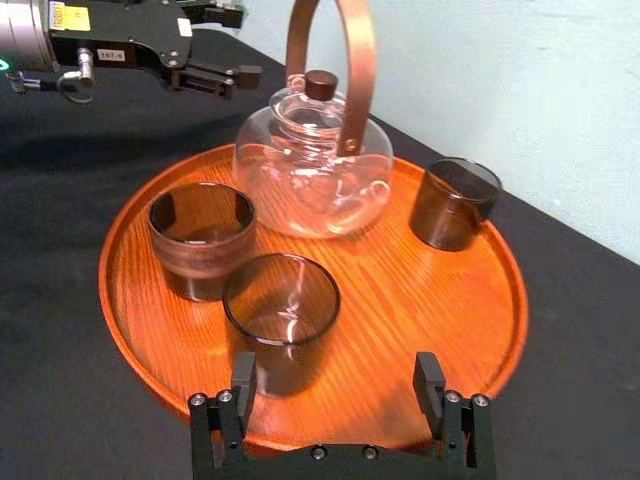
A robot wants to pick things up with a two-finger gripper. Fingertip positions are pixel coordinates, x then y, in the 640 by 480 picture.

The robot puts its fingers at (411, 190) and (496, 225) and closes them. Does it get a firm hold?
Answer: Yes

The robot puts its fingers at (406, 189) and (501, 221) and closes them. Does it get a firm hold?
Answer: Yes

